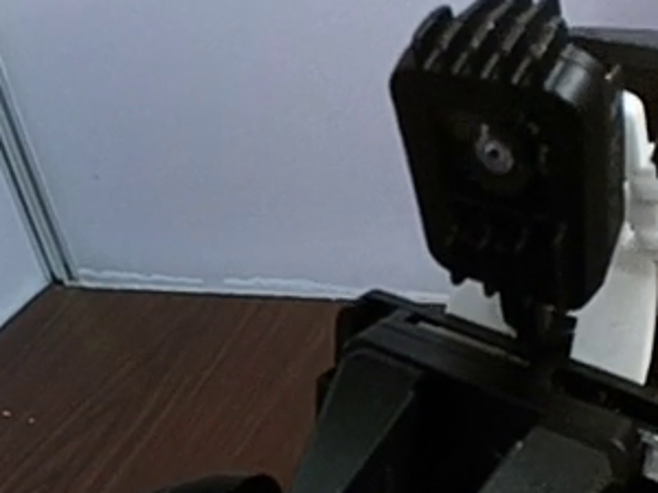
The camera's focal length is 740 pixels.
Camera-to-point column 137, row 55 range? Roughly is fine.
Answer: 72 cm.
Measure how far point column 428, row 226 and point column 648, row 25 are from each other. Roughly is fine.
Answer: 49 cm.
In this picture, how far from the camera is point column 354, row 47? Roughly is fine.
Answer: 64 cm.
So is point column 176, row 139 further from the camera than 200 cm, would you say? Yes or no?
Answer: No.
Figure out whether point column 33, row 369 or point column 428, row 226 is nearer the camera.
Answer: Point column 428, row 226.
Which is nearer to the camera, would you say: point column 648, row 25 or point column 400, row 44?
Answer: Point column 648, row 25.
